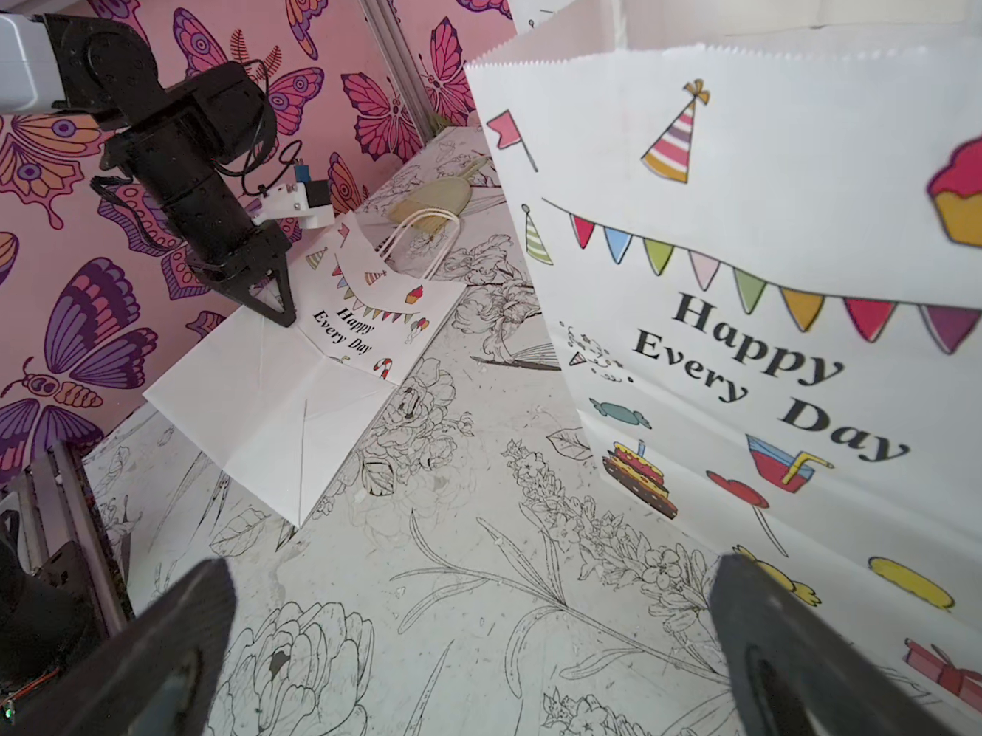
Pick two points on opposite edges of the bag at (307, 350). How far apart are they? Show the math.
Physical span ≈ 38.2 cm
Edge pixels: (218, 465), (416, 212)
Apparent span = √((416 - 218)² + (465 - 212)²) = 321 px
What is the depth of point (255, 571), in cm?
40.0
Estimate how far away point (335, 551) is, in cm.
38.5
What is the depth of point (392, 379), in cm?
49.0
